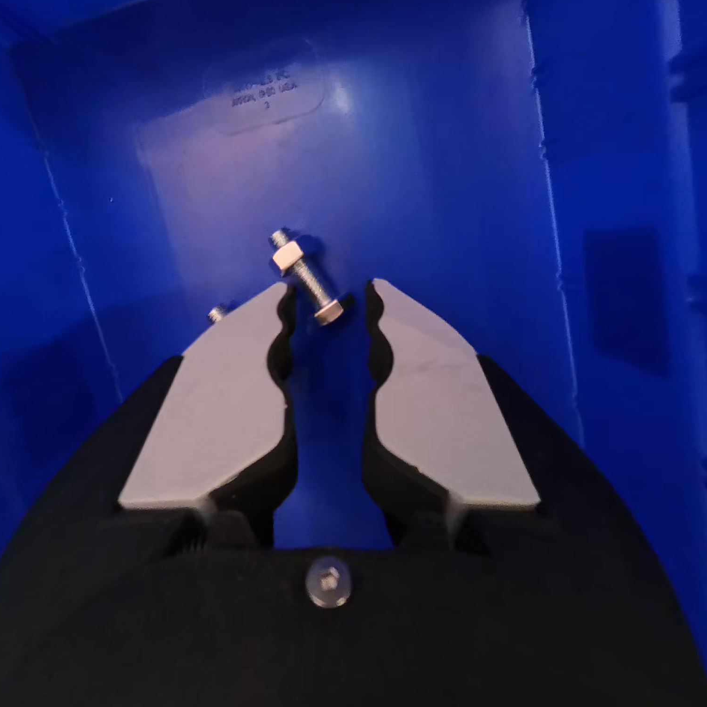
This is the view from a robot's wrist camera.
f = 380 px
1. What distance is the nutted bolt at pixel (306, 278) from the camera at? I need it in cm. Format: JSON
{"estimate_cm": 13.5}
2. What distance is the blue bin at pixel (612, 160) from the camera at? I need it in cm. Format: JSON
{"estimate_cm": 10.2}
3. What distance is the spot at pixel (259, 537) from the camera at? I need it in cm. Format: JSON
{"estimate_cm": 16.8}
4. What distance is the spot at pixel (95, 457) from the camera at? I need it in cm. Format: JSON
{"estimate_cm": 6.8}
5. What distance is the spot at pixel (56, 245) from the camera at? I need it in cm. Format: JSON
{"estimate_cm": 13.7}
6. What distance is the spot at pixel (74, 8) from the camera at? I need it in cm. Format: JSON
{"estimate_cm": 11.6}
